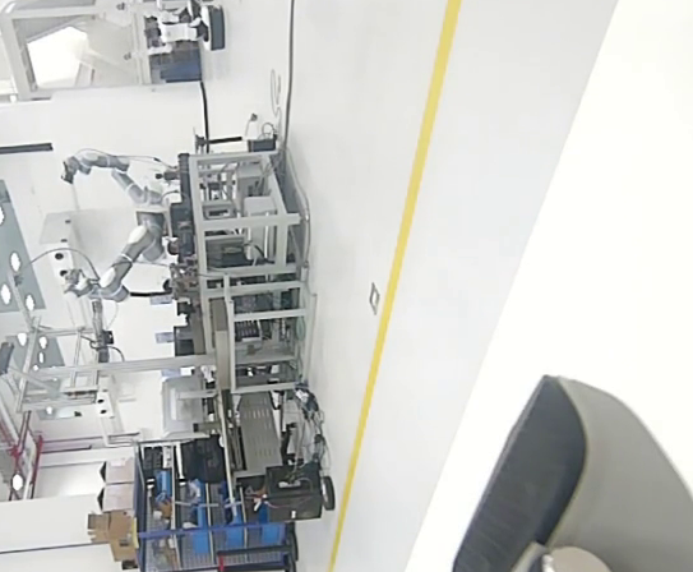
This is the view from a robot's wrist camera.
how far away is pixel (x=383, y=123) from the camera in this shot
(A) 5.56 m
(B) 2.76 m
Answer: (B) 2.76 m
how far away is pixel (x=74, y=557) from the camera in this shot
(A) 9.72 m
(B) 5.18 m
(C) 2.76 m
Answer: (B) 5.18 m
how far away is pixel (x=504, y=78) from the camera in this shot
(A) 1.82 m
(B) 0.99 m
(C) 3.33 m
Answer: (A) 1.82 m
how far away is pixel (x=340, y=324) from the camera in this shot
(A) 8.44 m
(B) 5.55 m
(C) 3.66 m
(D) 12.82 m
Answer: (C) 3.66 m
